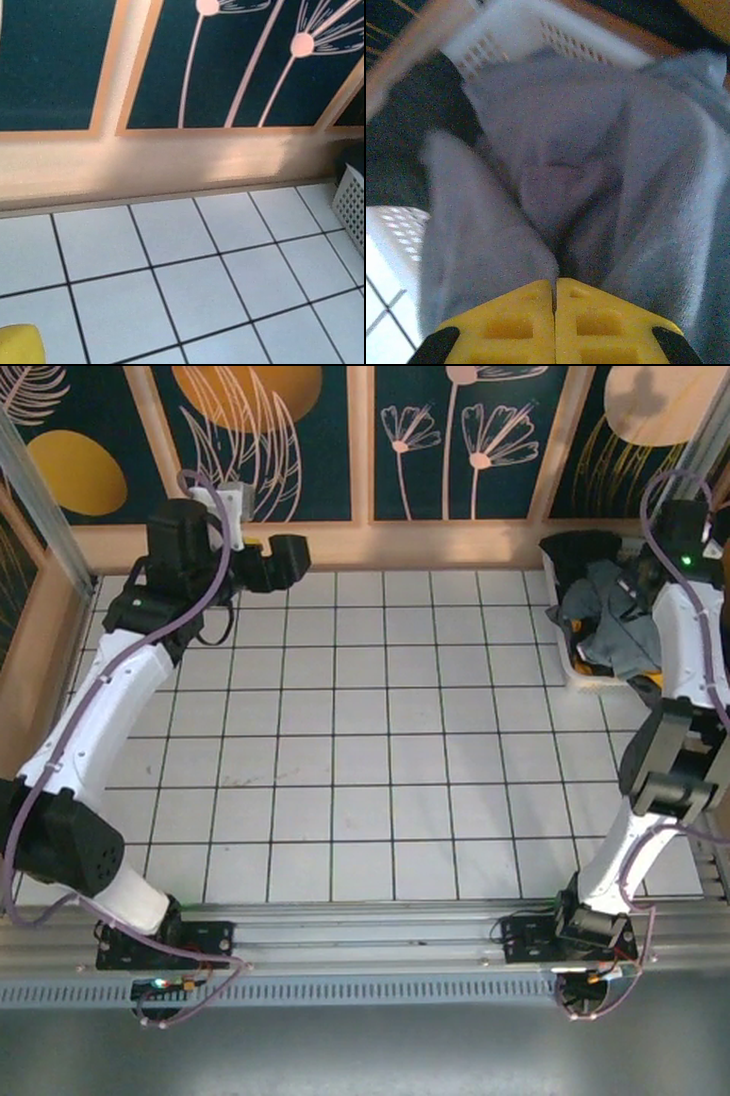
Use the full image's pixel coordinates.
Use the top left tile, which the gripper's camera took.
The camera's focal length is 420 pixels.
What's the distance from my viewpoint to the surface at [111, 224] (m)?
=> Approx. 0.545 m.
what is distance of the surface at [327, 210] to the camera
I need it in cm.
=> Approx. 69.8 cm.
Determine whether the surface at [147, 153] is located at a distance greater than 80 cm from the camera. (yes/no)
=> No.
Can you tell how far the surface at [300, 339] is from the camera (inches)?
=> Approx. 20.3 in.
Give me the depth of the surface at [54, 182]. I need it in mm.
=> Approx. 521 mm.
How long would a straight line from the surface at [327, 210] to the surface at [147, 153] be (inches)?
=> Approx. 13.3 in.
